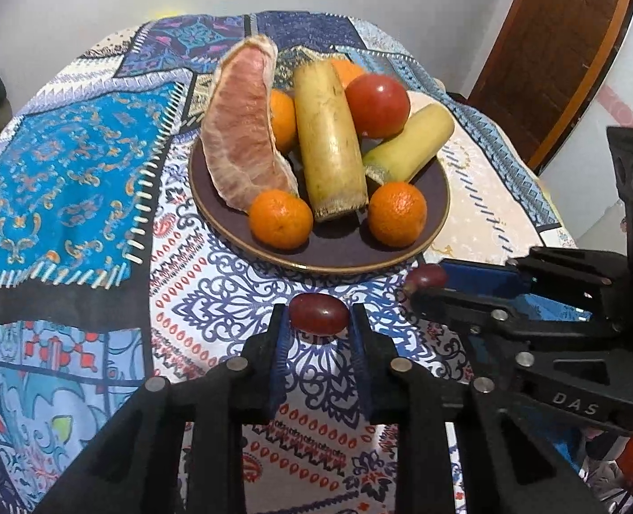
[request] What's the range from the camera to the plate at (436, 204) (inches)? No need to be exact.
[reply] roughly 7 inches
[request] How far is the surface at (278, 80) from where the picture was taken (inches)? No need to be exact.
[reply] roughly 11 inches
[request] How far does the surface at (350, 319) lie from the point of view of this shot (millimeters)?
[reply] roughly 118 millimeters
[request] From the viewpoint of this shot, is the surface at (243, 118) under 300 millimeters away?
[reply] yes
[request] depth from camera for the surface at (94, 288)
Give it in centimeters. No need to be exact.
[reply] roughly 12 centimeters
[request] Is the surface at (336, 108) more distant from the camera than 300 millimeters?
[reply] no
